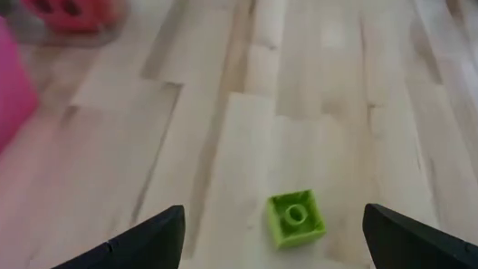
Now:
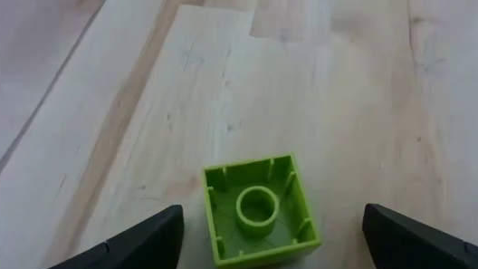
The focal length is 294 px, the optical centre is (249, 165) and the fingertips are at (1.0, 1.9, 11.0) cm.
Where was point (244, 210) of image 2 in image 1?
[287, 217]
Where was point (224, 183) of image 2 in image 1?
[277, 204]
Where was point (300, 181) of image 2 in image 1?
[315, 202]
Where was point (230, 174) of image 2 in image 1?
[281, 199]
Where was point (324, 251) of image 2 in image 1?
[327, 236]
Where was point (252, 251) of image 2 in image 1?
[295, 235]
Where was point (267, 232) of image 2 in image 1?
[299, 227]
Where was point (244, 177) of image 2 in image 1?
[288, 200]
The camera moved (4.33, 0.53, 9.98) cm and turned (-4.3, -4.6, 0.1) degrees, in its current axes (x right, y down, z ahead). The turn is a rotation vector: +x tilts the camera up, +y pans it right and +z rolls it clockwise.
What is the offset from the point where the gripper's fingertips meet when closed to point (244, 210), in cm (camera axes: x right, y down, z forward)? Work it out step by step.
In image 1: (287, 217)
Lens distortion: small
With the camera's turn undone = (287, 217) rotated by (4.3, 4.6, -0.1) degrees = (311, 195)
Shift in x = 311 - 244 = 67 px
Pixels from centre = 311 - 249 = 62 px
Depth = (focal length · move right - pixels from centre · move ahead) / shift = (294 · 4.33 - 62 · 9.98) / 67 = (1273.02 - 618.76) / 67 = 654.26 / 67 = 9.8 cm
Right of the camera = (x - centre x) · depth / focal length = (244 - 249) · 9.8 / 294 = -0.2 cm
Down from the camera = (y - centre y) · depth / focal length = (210 - 165) · 9.8 / 294 = 1.5 cm
From the fingertips = (right, down, depth) - fingertips = (-0.2, 1.5, 9.8) - (1.0, 1.9, 11.0) = (-1.2, -0.4, -1.2) cm
Would closing now pinch that exact spot? yes
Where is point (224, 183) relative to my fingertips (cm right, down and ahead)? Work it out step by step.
In image 1: (277, 204)
Lens distortion: small
With the camera's turn undone = (277, 204) rotated by (4.3, 4.6, -0.1) degrees = (301, 182)
Shift in x = 301 - 224 = 77 px
Pixels from centre = 301 - 249 = 52 px
Depth = (focal length · move right - pixels from centre · move ahead) / shift = (294 · 4.33 - 52 · 9.98) / 77 = (1273.02 - 518.96) / 77 = 754.06 / 77 = 9.8 cm
Right of the camera = (x - centre x) · depth / focal length = (224 - 249) · 9.8 / 294 = -0.8 cm
Down from the camera = (y - centre y) · depth / focal length = (183 - 165) · 9.8 / 294 = 0.6 cm
From the fingertips = (right, down, depth) - fingertips = (-0.8, 0.6, 9.8) - (1.0, 1.9, 11.0) = (-1.8, -1.3, -1.2) cm
Would closing now pinch that exact spot? maybe
